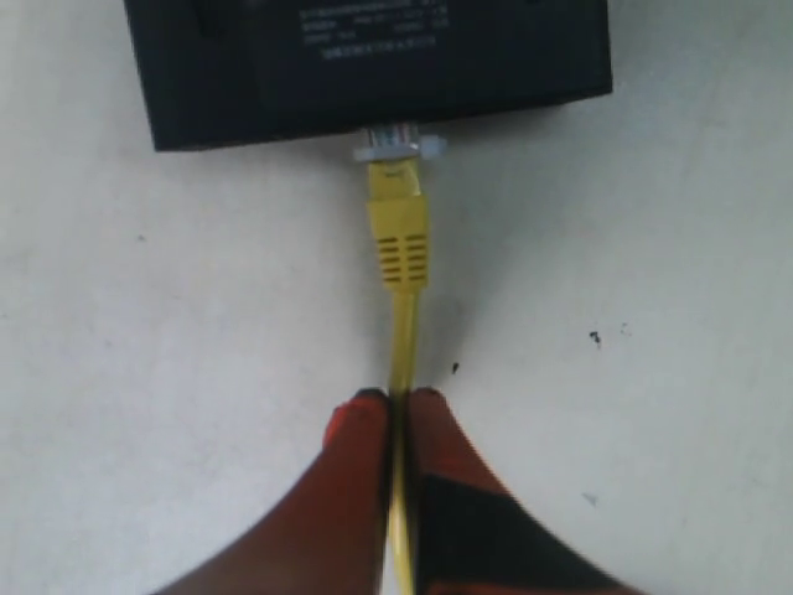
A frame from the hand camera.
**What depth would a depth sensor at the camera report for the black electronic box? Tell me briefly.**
10.1cm.

